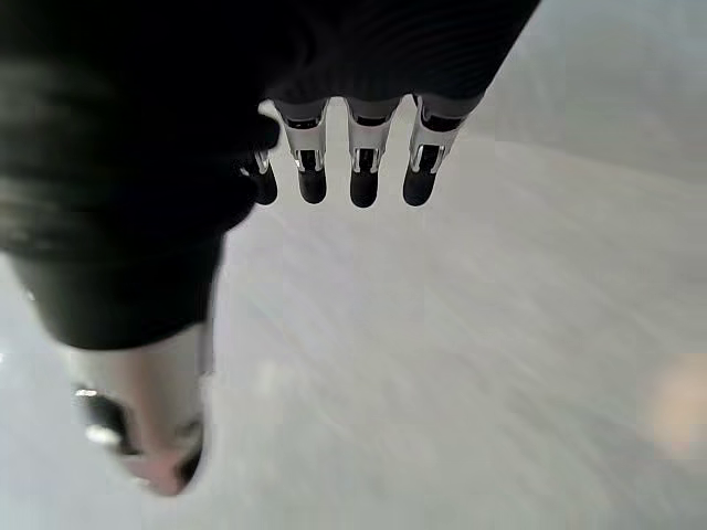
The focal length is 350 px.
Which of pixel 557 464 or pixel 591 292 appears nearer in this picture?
pixel 557 464

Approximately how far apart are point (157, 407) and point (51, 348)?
369mm

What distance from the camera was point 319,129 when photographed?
150 mm

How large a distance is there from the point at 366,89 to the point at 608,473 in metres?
0.441

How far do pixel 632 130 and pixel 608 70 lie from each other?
117 mm

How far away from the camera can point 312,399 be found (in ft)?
1.135

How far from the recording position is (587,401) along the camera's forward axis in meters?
0.379

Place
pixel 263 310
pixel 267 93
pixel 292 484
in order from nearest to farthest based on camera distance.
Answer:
pixel 267 93 < pixel 292 484 < pixel 263 310

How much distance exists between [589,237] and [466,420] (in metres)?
0.325

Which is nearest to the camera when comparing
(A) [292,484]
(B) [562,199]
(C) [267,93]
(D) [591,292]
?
(C) [267,93]

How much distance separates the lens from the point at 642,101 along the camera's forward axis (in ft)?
1.544

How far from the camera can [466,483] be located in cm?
32.9

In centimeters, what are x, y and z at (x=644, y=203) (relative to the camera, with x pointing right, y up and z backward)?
(47.0, 11.9, -52.9)

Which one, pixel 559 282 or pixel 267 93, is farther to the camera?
pixel 559 282

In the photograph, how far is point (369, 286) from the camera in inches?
16.18

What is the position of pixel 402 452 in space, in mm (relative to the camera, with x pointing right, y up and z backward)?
(64, -164, -335)

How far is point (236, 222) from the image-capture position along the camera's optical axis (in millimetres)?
68

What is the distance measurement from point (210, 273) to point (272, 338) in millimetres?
309

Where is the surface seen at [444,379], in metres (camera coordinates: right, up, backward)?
(0.115, -0.104, -0.371)

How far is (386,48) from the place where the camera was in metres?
0.072

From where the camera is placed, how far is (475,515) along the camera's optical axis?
0.319m

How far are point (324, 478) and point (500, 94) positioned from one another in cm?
54.2
